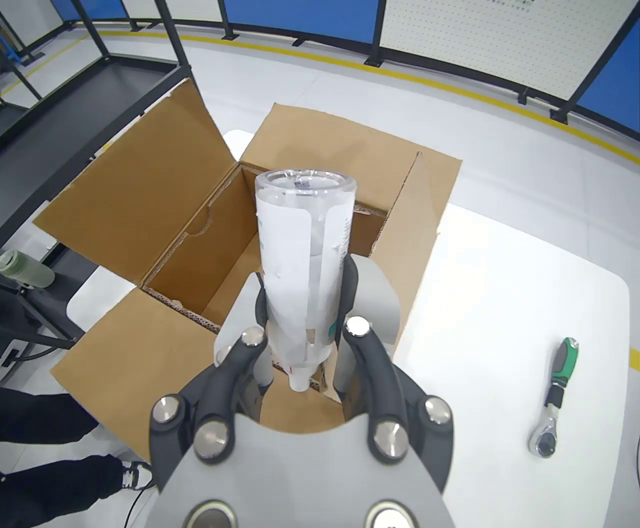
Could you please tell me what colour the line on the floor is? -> The line on the floor is yellow.
need distance the surface at (276, 39) to the open box seen at (164, 199)
In cm, please. Roughly is fine. Format: JSON -> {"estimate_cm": 280}
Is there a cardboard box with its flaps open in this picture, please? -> Yes, there is.
How far into the scene is the open box seen at (164, 199), counting from the camera in cm? Roughly is fine. Format: JSON -> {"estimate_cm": 30}
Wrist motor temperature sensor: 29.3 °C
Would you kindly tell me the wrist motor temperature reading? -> 29.3 °C
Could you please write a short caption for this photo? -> Gripper at work over a table
